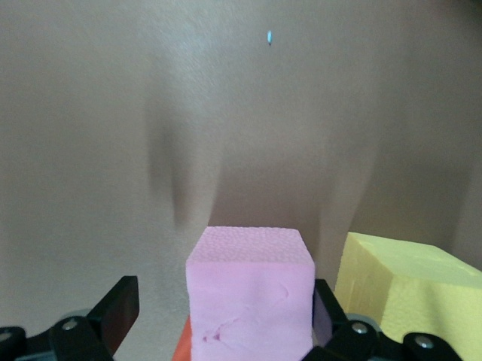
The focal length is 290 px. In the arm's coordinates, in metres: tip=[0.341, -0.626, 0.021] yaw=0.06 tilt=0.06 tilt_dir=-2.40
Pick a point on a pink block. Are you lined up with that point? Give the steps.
Pink block: pixel (250, 276)
Spot straight below the gripper: (225, 293)
Error right in the image ≈ 0.015 m
Error up in the image ≈ 0.023 m
Image right, in the arm's axes = (cos(yaw), sin(yaw)) = (cos(0.06), sin(0.06)) = (0.998, 0.060)
Image up, in the arm's axes = (-sin(yaw), cos(yaw)) = (-0.060, 0.998)
Move = error right × image right + error up × image up = 0.015 × (0.998, 0.060) + 0.023 × (-0.060, 0.998) = (0.014, 0.024) m
Goal = tip + move = (0.341, -0.626) + (0.014, 0.024) = (0.355, -0.602) m
Distance to move = √(0.014² + 0.024²) = 0.028 m
Lined up (within 0.02 m)? 0.028 ≥ 0.02, so no
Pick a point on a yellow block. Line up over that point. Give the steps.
Yellow block: pixel (410, 286)
Spot straight below the gripper: (225, 293)
Error right in the image ≈ 0.087 m
Error up in the image ≈ 0.019 m
Image right, in the arm's axes = (cos(yaw), sin(yaw)) = (cos(0.06), sin(0.06)) = (0.998, 0.060)
Image up, in the arm's axes = (-sin(yaw), cos(yaw)) = (-0.060, 0.998)
Move = error right × image right + error up × image up = 0.087 × (0.998, 0.060) + 0.019 × (-0.060, 0.998) = (0.086, 0.024) m
Goal = tip + move = (0.341, -0.626) + (0.086, 0.024) = (0.427, -0.602) m
Distance to move = √(0.086² + 0.024²) = 0.089 m
Lined up already (within 0.02 m)? 0.089 ≥ 0.02, so no
